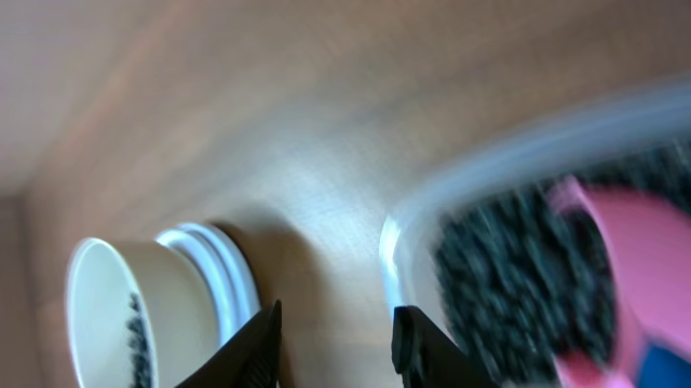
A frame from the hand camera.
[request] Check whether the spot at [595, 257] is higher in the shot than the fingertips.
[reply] Yes.
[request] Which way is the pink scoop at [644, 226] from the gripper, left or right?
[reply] Going by the photo, right.
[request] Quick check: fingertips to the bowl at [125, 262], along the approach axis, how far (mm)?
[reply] 132 millimetres forward.
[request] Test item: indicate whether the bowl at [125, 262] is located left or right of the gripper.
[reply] Should be left.
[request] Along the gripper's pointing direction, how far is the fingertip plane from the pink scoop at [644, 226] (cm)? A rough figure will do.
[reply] About 4 centimetres.
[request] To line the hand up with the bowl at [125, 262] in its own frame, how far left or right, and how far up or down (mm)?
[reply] It's 155 millimetres left and 77 millimetres down.
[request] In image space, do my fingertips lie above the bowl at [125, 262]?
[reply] No.
